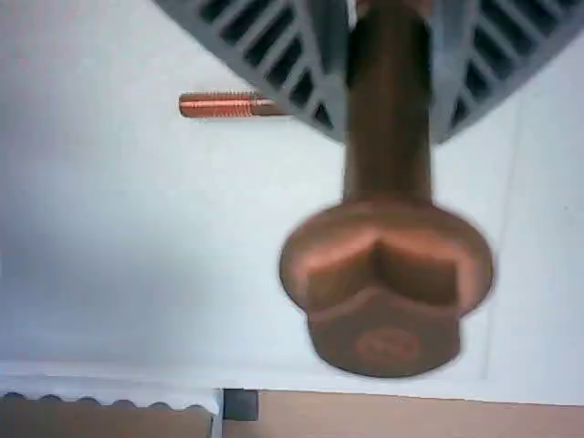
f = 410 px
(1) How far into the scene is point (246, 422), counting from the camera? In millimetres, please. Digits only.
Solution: 267
